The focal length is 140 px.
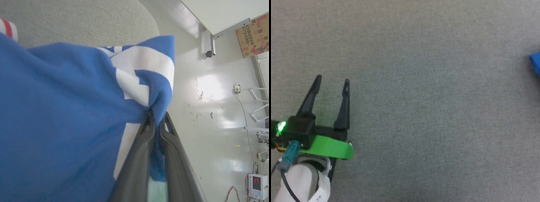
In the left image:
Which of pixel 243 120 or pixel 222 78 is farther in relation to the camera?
pixel 243 120

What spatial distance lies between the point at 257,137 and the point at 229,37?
5.245 feet

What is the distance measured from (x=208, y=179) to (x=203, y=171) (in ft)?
0.285

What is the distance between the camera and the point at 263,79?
7.873 feet

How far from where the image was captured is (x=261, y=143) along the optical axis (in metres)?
2.004

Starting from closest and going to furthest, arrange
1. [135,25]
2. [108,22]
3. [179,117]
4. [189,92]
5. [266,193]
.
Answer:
1. [108,22]
2. [135,25]
3. [179,117]
4. [189,92]
5. [266,193]

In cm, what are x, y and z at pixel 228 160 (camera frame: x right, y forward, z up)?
(96.8, 130.6, -61.7)

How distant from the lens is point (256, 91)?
2192mm

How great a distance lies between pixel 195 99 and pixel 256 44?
5.592ft

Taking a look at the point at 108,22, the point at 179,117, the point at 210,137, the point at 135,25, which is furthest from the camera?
the point at 210,137

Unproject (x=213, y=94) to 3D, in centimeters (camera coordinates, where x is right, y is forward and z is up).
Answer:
(77.7, 128.2, 6.1)

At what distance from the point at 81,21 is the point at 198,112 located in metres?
1.103

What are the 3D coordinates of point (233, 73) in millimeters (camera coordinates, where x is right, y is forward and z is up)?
(1298, 1663, 363)

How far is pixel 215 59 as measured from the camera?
139.3cm

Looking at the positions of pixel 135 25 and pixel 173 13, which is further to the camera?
pixel 173 13

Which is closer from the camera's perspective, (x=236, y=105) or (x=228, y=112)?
(x=228, y=112)

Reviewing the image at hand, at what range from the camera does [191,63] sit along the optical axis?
110.9cm

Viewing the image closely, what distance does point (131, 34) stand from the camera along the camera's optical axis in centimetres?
25.9

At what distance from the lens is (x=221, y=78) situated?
143.6cm

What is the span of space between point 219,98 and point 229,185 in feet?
2.880

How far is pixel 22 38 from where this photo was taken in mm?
156

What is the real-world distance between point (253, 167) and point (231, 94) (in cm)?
112.3

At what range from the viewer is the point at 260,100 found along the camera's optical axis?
7.345 feet
